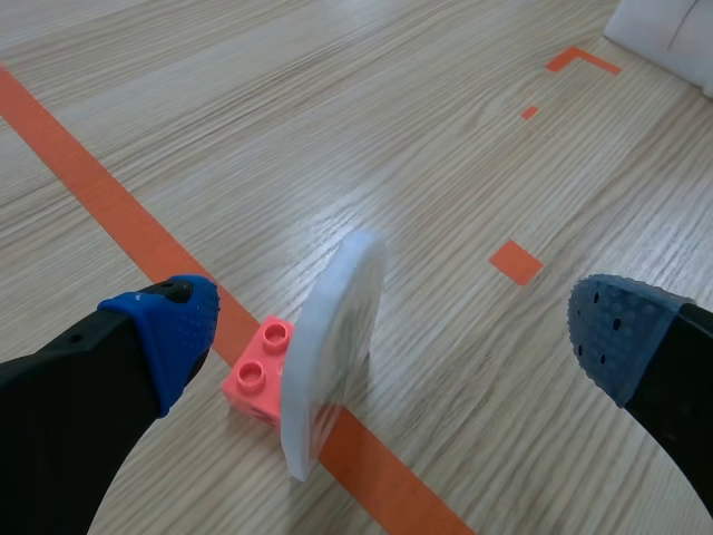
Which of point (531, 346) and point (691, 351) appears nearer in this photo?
point (691, 351)

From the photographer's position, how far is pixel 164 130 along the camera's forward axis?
240mm

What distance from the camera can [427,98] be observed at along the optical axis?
273mm

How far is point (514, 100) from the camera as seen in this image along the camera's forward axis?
0.914 ft

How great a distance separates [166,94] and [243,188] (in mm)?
93

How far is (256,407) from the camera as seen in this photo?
144 mm

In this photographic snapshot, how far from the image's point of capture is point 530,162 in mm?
247

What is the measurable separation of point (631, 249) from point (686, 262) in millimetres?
28

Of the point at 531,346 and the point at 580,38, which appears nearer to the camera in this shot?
the point at 531,346

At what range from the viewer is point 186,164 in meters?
0.227

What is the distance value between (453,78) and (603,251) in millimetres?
150

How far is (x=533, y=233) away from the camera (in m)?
0.217

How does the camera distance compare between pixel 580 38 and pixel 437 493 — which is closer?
pixel 437 493

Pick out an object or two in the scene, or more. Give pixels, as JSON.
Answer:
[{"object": "card", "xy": [332, 349]}]

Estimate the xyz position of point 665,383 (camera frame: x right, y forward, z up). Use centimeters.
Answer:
(5.8, 8.2, -2.1)

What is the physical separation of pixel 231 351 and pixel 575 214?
18.2 centimetres

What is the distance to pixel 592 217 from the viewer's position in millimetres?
226

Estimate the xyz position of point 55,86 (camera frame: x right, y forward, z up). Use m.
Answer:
(-0.179, 0.255, 0.111)
